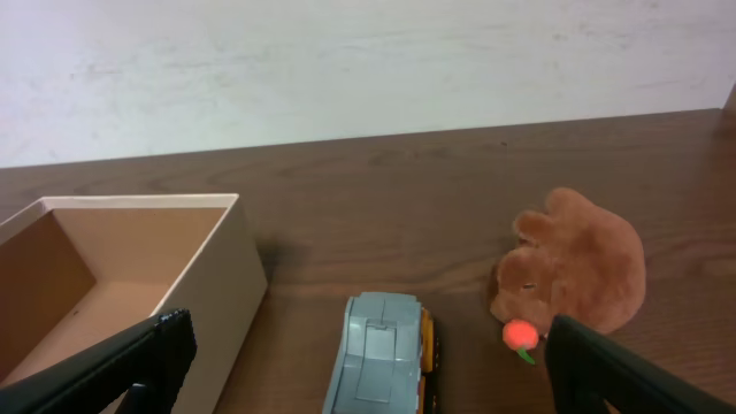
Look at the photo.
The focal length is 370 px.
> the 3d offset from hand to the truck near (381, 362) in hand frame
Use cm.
Measured from the fingertips in the gripper frame, the truck near (381, 362) lies 0.9 cm to the right, 9.0 cm down and 7.7 cm forward.
